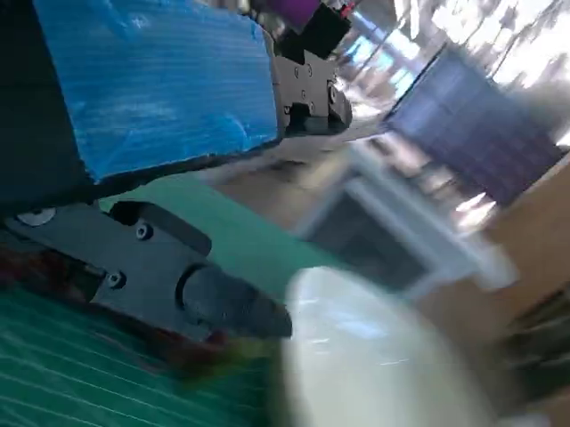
What's the depth to pixel x=119, y=383, in meters? Roughly is fine. Answer: 0.21 m
What's the range from the camera to pixel x=291, y=384, in meters? Roughly is fine. Answer: 0.23 m
Seen from the camera, which is farther off, pixel x=366, y=390 or pixel x=248, y=224? Answer: Pixel x=248, y=224
Tell me by how much pixel x=387, y=385 is farther from the camera than pixel x=150, y=392. I need it in meters. Roughly is fine. Answer: 0.16 m
Any idea how far pixel x=291, y=384 is from pixel x=119, y=383, in meters? Roughly is fine. Answer: 0.11 m
Please compute the straight-line distance between pixel x=248, y=224 and pixel x=387, y=385. I need it in meters. Roughly is fine. Answer: 0.25 m
